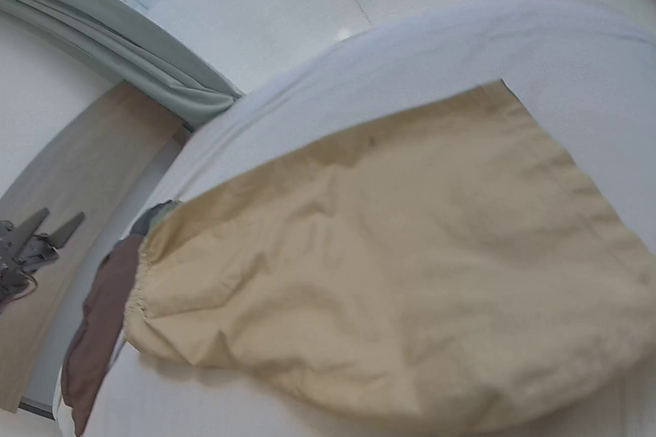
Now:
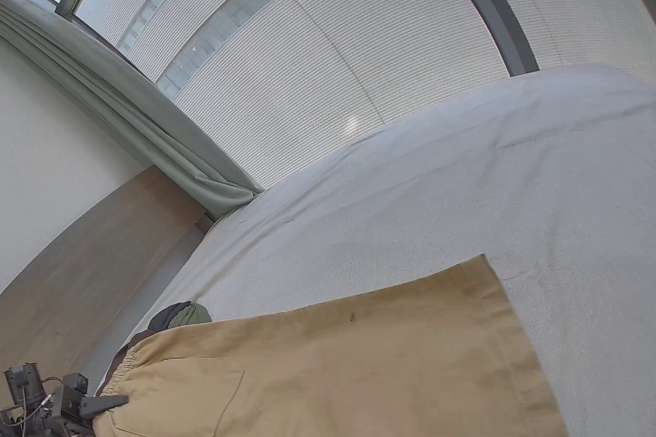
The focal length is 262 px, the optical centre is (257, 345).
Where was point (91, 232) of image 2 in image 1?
[64, 154]
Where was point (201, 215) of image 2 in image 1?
[178, 127]
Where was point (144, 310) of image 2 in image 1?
[127, 222]
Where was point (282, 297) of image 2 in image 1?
hidden
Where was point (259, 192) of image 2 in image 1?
[240, 96]
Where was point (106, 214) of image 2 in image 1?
[78, 134]
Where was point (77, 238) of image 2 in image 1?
[50, 162]
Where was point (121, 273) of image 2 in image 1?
[98, 191]
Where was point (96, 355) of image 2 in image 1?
[83, 276]
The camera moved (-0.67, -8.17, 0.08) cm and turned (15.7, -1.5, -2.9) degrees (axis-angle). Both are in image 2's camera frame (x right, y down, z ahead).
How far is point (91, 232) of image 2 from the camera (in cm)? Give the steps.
In image 1: (64, 154)
Lens distortion: too large to triangulate
Depth by eye: about 92.9 cm
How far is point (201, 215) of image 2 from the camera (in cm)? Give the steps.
In image 1: (178, 127)
Lens distortion: too large to triangulate
Depth by eye: about 132.8 cm
